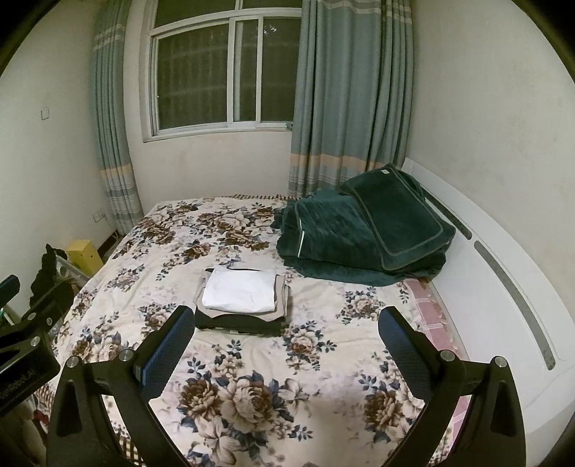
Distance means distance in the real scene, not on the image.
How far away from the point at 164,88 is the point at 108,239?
172.2 centimetres

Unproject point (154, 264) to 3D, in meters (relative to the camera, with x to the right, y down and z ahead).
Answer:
(-0.758, 0.109, 1.065)

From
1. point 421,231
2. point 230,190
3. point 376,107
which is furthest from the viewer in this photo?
point 230,190

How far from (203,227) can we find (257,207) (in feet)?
1.465

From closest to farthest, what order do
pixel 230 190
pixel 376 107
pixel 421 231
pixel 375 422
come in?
pixel 375 422 < pixel 421 231 < pixel 376 107 < pixel 230 190

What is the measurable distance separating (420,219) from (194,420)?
1.331m

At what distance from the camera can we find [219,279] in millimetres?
801

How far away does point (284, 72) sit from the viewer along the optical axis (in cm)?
142.3

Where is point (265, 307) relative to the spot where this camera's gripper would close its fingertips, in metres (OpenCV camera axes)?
(-0.085, 0.176, 0.607)

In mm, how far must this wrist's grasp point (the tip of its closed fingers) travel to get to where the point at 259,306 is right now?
638

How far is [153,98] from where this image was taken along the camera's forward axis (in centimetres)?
147.1

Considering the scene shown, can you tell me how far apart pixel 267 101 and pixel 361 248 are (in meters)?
1.459

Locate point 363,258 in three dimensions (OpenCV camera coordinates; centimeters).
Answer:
(36.5, 6.6, 104.9)

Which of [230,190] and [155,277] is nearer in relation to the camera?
[155,277]

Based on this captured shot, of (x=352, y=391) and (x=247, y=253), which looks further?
(x=247, y=253)

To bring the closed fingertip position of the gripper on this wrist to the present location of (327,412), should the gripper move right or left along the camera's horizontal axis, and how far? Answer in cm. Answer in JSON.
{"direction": "right", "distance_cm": 12.1}

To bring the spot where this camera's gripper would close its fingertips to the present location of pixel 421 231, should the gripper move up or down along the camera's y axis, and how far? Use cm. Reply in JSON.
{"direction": "up", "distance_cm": 10.8}

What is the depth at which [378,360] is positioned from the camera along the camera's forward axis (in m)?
0.729

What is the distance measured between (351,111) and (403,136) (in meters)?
0.500

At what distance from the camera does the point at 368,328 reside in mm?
857

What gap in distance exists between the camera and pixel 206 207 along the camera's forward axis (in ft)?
5.296

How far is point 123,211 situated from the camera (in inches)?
73.49

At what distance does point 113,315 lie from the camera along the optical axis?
755 mm

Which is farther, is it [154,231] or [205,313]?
[154,231]

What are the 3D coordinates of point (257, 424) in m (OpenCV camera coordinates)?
(-0.104, 0.568, 0.522)

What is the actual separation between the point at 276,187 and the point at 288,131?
534 millimetres

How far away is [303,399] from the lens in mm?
608
